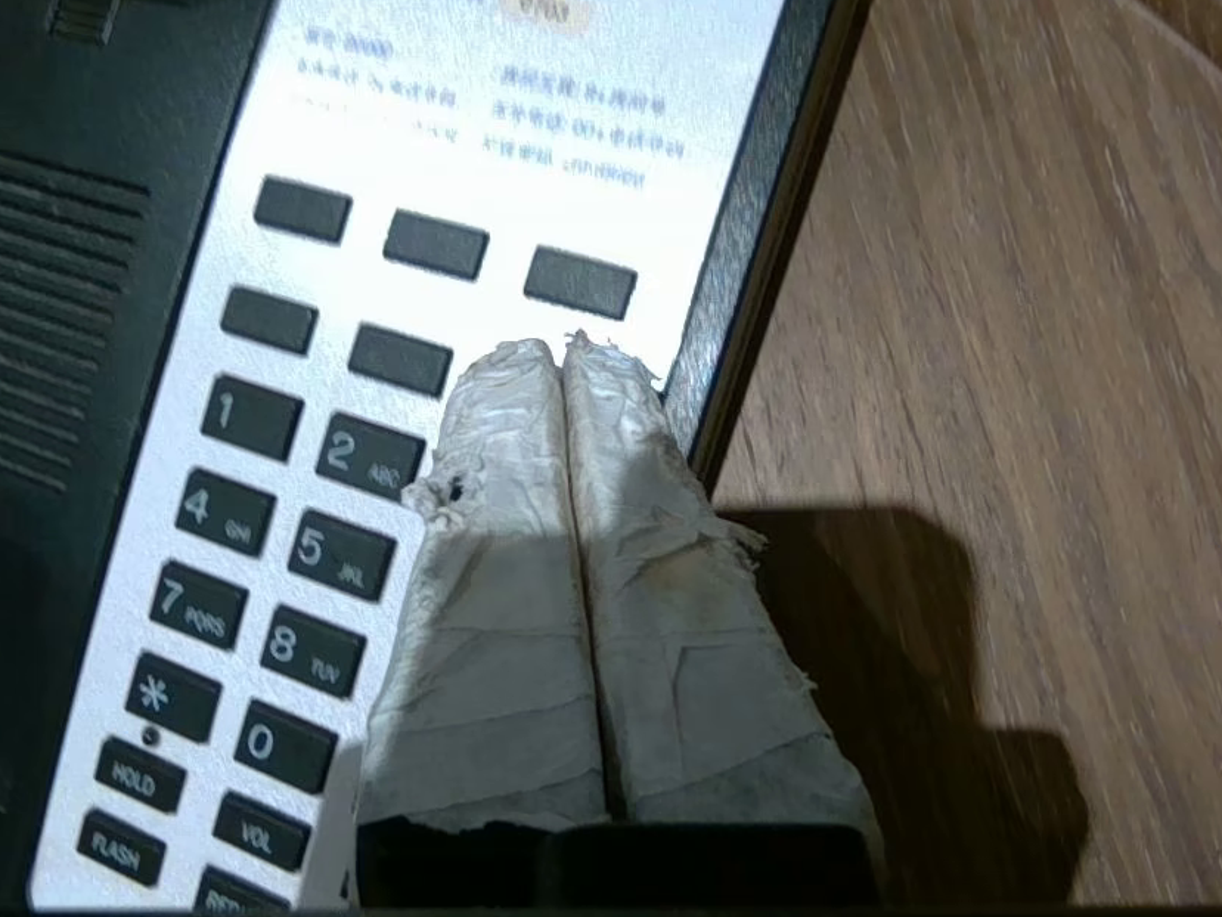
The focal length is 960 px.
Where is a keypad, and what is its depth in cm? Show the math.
Pixel: (343, 554)
Opposite edges: (293, 537), (386, 572)
Span in the image = √((386 - 293)² + (572 - 537)²) = 99 px
Actual span ≈ 1.4 cm
Distance from the camera = focal length · actual span / span in the image = 960 · 1.4 / 99 = 13.6 cm
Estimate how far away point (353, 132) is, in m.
0.137
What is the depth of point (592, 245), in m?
0.129
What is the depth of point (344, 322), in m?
0.135
